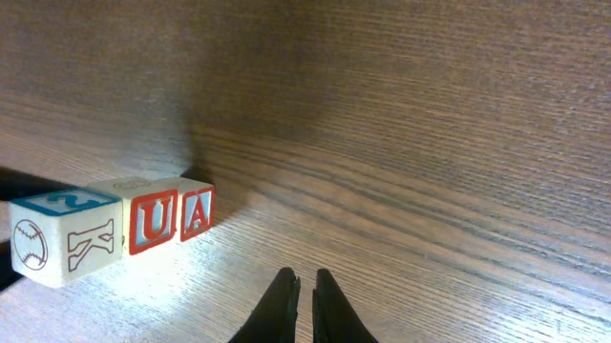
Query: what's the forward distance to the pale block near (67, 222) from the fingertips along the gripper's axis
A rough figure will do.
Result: approx. 3 cm
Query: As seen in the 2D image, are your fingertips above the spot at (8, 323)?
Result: yes
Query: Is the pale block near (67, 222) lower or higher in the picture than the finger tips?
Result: higher
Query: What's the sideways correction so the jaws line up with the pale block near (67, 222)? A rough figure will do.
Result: 9 cm left
